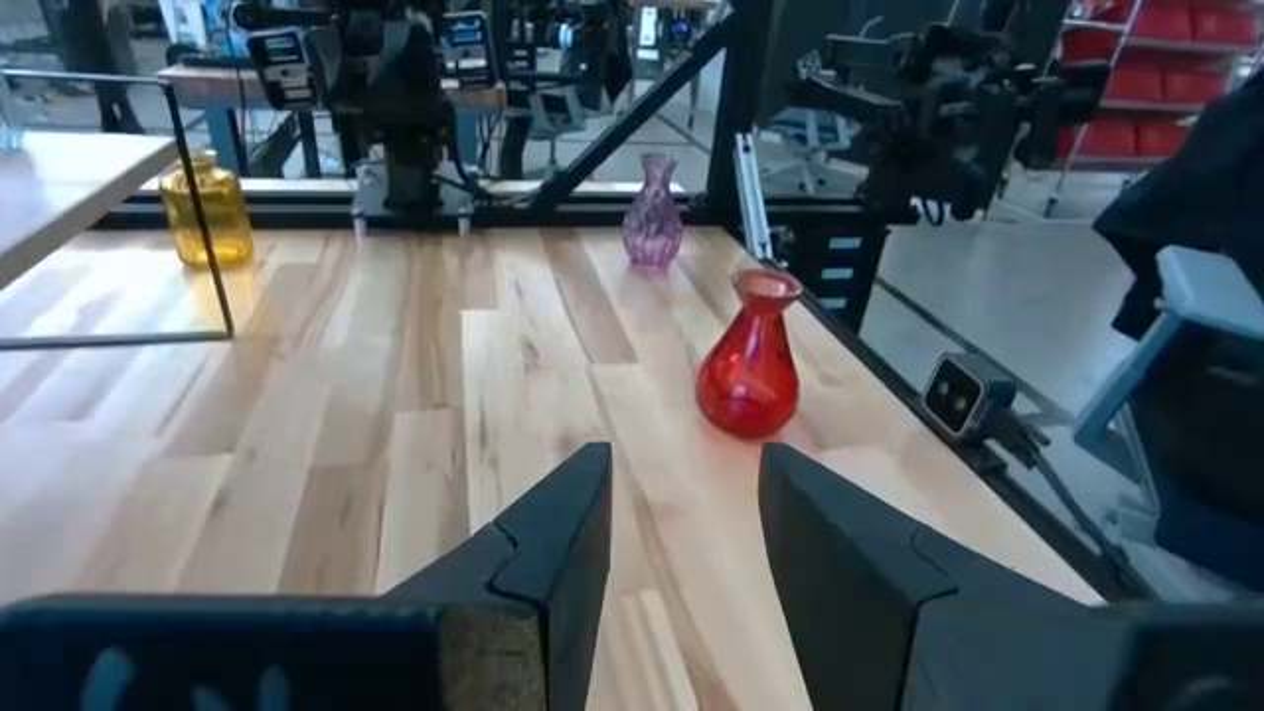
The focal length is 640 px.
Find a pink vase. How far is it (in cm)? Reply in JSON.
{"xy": [652, 214], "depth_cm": 62.9}
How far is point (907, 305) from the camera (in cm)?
284.4
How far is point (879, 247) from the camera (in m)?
0.861
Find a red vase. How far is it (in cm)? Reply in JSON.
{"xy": [751, 356], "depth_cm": 40.5}
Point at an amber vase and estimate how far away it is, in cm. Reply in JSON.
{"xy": [232, 228], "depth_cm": 58.0}
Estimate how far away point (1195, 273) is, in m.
0.940
